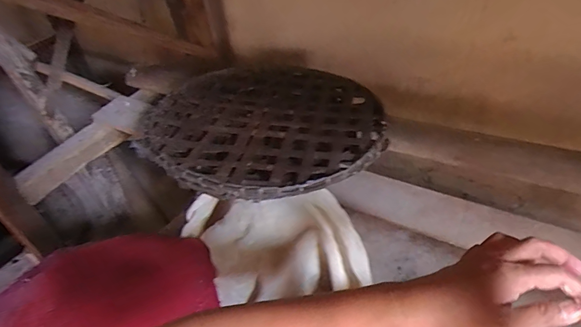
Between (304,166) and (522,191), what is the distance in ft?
2.438

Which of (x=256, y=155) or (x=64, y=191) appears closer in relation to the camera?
(x=256, y=155)

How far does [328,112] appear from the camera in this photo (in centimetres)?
69.6

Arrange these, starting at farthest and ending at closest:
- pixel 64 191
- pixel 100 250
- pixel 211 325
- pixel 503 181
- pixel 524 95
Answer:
pixel 64 191 > pixel 503 181 > pixel 524 95 > pixel 100 250 > pixel 211 325

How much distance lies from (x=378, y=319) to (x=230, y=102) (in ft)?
1.713

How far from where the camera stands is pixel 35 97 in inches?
31.96

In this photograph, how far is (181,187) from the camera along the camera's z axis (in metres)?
1.212

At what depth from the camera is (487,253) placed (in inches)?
13.14

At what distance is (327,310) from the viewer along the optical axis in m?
0.324

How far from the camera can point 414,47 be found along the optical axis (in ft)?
3.151

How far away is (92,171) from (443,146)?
0.848m

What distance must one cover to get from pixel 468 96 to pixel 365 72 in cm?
27.6

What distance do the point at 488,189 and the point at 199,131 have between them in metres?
0.812

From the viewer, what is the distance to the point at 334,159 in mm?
573

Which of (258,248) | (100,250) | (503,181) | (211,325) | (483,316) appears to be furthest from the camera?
(503,181)

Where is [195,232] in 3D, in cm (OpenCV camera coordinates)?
(-17.6, 12.7, 71.0)

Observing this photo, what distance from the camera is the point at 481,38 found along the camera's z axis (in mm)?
840

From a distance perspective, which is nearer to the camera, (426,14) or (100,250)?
(100,250)

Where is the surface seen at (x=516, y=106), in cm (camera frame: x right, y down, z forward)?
(52.2, -13.2, 88.6)

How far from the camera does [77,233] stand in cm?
105.5

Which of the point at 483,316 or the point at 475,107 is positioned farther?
the point at 475,107

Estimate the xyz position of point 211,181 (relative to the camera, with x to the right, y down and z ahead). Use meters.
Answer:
(-0.109, 0.024, 0.530)

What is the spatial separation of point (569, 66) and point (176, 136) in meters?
0.783
